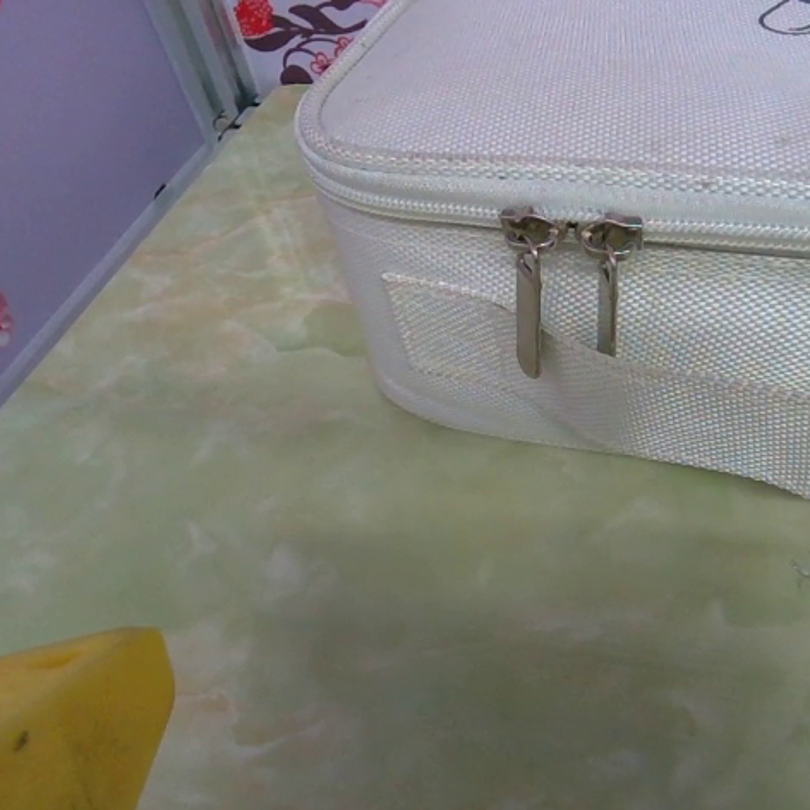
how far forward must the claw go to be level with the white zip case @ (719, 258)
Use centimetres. 6.3 cm or so.
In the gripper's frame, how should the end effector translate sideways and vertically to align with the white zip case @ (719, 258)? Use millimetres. Shift 42 mm to the right and 34 mm up.
